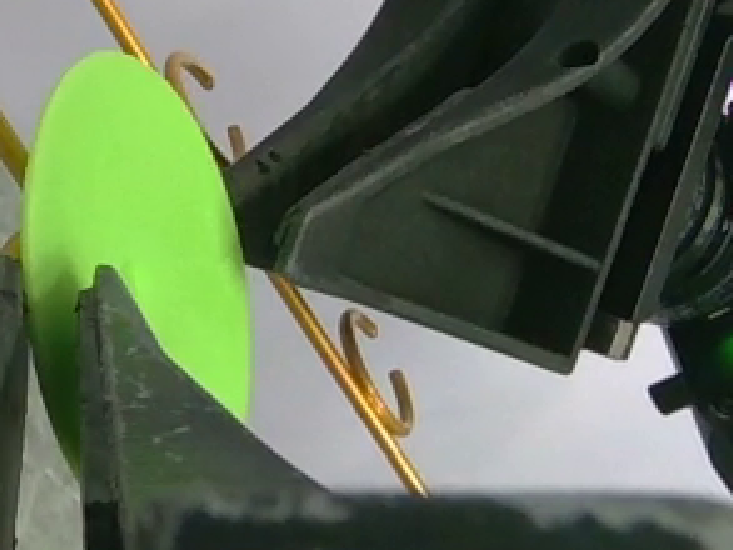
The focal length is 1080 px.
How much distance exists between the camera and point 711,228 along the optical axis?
0.999 feet

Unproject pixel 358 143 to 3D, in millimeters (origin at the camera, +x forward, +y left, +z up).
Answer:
(233, 2, 28)

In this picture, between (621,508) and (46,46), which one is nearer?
(621,508)

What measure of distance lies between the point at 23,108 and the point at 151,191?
0.666 meters

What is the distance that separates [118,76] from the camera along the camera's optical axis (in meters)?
0.168

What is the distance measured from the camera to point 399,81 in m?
0.241

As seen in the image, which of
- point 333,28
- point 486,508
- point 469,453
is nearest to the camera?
point 486,508

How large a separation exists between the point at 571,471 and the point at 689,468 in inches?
3.14

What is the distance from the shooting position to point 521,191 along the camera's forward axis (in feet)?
0.786

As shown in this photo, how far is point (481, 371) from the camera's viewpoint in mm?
861

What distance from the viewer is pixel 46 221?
136 millimetres

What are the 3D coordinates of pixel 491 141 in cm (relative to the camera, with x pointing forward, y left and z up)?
(22.8, -2.4, 2.7)

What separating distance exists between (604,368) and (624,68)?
62.9 centimetres

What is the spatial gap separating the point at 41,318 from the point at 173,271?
1.84 inches

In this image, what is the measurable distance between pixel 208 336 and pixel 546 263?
9.0 centimetres

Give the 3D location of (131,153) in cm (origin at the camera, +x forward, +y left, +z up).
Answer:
(16.8, 3.7, 1.9)

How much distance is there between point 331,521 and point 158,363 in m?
0.071

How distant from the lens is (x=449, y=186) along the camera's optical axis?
0.726ft

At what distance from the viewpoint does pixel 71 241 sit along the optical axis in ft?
0.469

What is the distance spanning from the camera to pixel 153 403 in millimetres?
94

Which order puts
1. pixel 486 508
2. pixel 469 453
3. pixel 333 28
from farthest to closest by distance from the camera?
pixel 469 453 → pixel 333 28 → pixel 486 508
